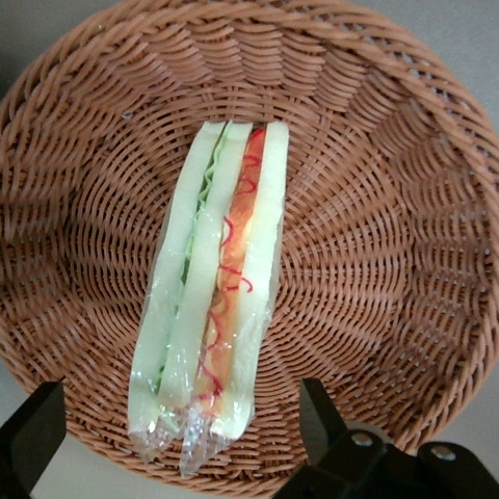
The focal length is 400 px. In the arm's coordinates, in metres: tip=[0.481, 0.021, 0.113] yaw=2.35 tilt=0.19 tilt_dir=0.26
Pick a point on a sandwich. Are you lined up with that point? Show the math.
Sandwich: at (212, 311)
Going straight down, the gripper lands at: (204, 384)
Offset right in the picture ≈ 0.003 m
Offset up in the picture ≈ 0.028 m
Picture right, in the arm's axes = (cos(yaw), sin(yaw)) = (cos(2.35), sin(2.35)) = (-0.703, 0.711)
Picture up, in the arm's axes = (-sin(yaw), cos(yaw)) = (-0.711, -0.703)
Move = offset right × picture right + offset up × picture up = 0.003 × (-0.703, 0.711) + 0.028 × (-0.711, -0.703) = (-0.022, -0.018) m
Goal = tip + move = (0.481, 0.021) + (-0.022, -0.018) = (0.459, 0.003) m
Distance to move = √((-0.022)² + (-0.018)²) = 0.028 m
Lined up (within 0.02 m)? 0.028 ≥ 0.02, so no
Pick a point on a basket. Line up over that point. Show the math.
Basket: at (398, 261)
Going straight down, the gripper lands at: (204, 384)
Offset right in the picture ≈ 0.103 m
Offset up in the picture ≈ 0.019 m
Picture right, in the arm's axes = (cos(yaw), sin(yaw)) = (cos(2.35), sin(2.35)) = (-0.703, 0.711)
Picture up, in the arm's axes = (-sin(yaw), cos(yaw)) = (-0.711, -0.703)
Move = offset right × picture right + offset up × picture up = 0.103 × (-0.703, 0.711) + 0.019 × (-0.711, -0.703) = (-0.086, 0.060) m
Goal = tip + move = (0.481, 0.021) + (-0.086, 0.060) = (0.395, 0.081) m
Distance to move = √((-0.086)² + 0.060²) = 0.105 m
Lined up before the move (within 0.02 m)? 0.105 ≥ 0.02, so no
